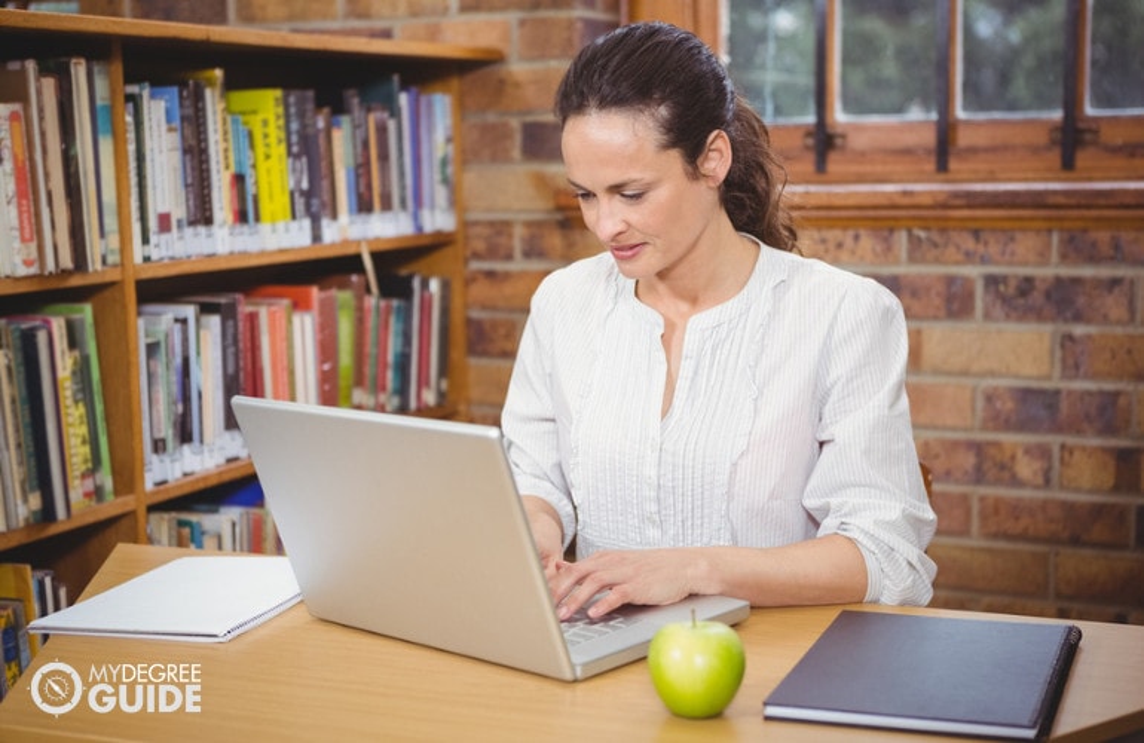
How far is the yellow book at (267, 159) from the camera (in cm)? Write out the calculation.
Endpoints: (253, 89), (264, 222)
Actual span ≈ 24.4 cm
Span in pixels = √((264 - 253)² + (222 - 89)²) = 133 px
Focal length ≈ 1410 px
Depth = focal length · actual span / span in pixels = 1410 · 24.4 / 133 = 258.7 cm
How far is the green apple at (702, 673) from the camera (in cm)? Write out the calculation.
Endpoints: (694, 615), (694, 719)
Actual span ≈ 8.6 cm
Span in pixels = 719 - 615 = 104 px
Depth = focal length · actual span / span in pixels = 1410 · 8.6 / 104 = 116.6 cm
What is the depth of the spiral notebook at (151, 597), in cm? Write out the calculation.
Endpoints: (28, 627), (299, 588)
Actual span ≈ 29.2 cm
Span in pixels = √((299 - 28)² + (627 - 588)²) = 274 px
Depth = focal length · actual span / span in pixels = 1410 · 29.2 / 274 = 150.3 cm
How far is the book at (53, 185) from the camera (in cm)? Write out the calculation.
Endpoints: (46, 76), (64, 270)
Actual span ≈ 28.4 cm
Span in pixels = √((64 - 46)² + (270 - 76)²) = 195 px
Depth = focal length · actual span / span in pixels = 1410 · 28.4 / 195 = 205.4 cm
